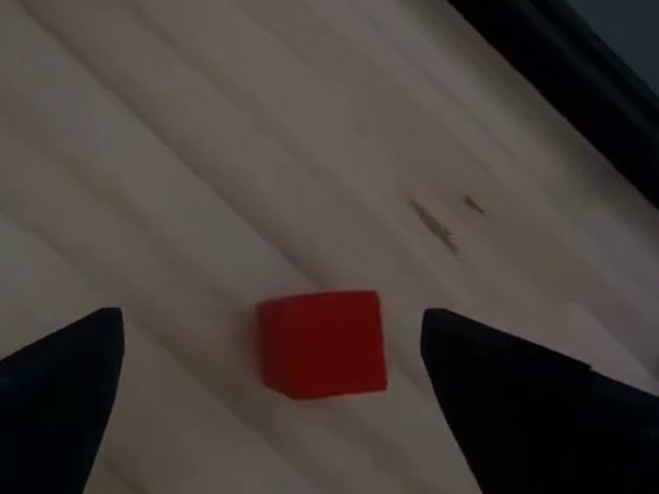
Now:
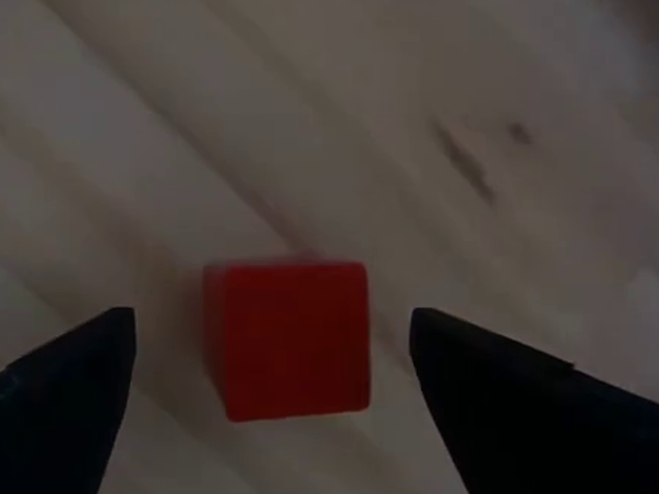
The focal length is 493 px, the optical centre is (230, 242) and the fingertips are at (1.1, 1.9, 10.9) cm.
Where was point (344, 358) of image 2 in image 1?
[368, 353]
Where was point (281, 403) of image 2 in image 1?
[327, 385]
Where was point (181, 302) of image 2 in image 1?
[238, 327]
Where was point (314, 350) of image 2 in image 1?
[348, 348]
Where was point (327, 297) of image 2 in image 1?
[352, 315]
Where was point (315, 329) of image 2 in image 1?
[349, 333]
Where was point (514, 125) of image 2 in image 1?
[465, 197]
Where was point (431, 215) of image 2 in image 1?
[414, 262]
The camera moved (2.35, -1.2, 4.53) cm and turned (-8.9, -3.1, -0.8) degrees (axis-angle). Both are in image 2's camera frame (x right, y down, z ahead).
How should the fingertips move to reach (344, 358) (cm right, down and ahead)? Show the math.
In image 1: (368, 353)
Lens distortion: small
With the camera's turn undone = (368, 353) rotated by (8.9, 3.1, 0.8) degrees = (393, 278)
Disparity in y = 278 - 358 = -80 px
Pixels from centre = 278 - 242 = 36 px
Depth = (focal length * move down - pixels from centre * move ahead) / disparity = (493 * (-1.2) - 36 * 4.53) / (-80) = (-591.6 - 163.08) / (-80) = -754.68 / (-80) = 9.4 cm
Right of the camera = (x - centre x) * depth / focal length = (344 - 230) * 9.4 / 493 = 2.2 cm
Down from the camera = (y - centre y) * depth / focal length = (358 - 242) * 9.4 / 493 = 2.2 cm
Offset = (right, down, depth) - fingertips = (2.2, 2.2, 9.4) - (1.1, 1.9, 10.9) = (1.1, 0.3, -1.5) cm
Between the fingers? yes
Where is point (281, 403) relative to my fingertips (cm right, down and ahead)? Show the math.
In image 1: (327, 385)
Lens distortion: small
With the camera's turn undone = (327, 385) rotated by (8.9, 3.1, 0.8) degrees = (350, 308)
Disparity in y = 308 - 403 = -95 px
Pixels from centre = 308 - 242 = 66 px
Depth = (focal length * move down - pixels from centre * move ahead) / disparity = (493 * (-1.2) - 66 * 4.53) / (-95) = (-591.6 - 298.98) / (-95) = -890.58 / (-95) = 9.4 cm
Right of the camera = (x - centre x) * depth / focal length = (281 - 230) * 9.4 / 493 = 1.0 cm
Down from the camera = (y - centre y) * depth / focal length = (403 - 242) * 9.4 / 493 = 3.1 cm
Offset = (right, down, depth) - fingertips = (1.0, 3.1, 9.4) - (1.1, 1.9, 10.9) = (-0.1, 1.2, -1.5) cm
Between the fingers? yes
